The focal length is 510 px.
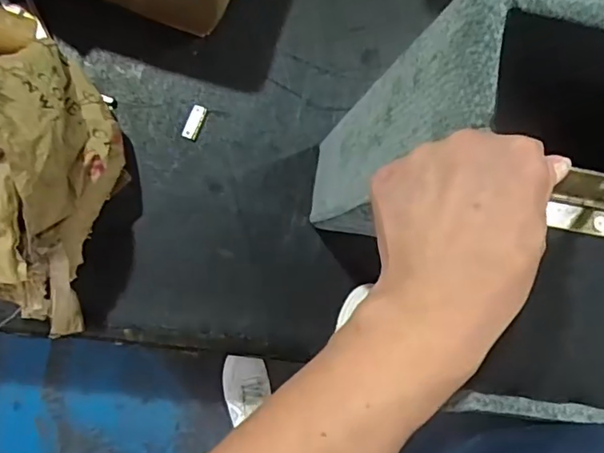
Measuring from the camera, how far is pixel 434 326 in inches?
8.47

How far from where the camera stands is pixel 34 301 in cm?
57.7

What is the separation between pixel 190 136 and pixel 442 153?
0.541m

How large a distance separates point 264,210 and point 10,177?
34.8cm

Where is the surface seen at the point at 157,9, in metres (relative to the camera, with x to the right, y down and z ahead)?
(-0.194, -0.290, 0.675)

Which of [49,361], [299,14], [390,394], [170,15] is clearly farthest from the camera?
[49,361]

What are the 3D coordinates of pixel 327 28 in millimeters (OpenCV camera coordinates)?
(38, -296, 761)

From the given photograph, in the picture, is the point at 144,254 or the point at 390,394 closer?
the point at 390,394

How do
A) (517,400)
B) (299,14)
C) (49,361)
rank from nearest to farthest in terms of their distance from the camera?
1. (517,400)
2. (299,14)
3. (49,361)

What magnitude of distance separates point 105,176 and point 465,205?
49.8 cm

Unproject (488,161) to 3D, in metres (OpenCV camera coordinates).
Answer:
(0.084, -0.029, 0.230)

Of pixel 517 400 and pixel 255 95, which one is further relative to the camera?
pixel 255 95

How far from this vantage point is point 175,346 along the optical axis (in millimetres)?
719

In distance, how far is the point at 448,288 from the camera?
22.1 centimetres

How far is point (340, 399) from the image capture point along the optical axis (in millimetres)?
208

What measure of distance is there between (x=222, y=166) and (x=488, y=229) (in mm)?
554

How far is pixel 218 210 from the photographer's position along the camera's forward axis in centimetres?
73.4

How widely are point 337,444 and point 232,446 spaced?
0.161 feet

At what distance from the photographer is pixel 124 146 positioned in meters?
0.690

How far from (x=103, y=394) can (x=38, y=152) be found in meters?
0.700

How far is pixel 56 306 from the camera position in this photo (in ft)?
2.140

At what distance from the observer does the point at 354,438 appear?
0.681 ft

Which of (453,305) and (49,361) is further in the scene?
(49,361)
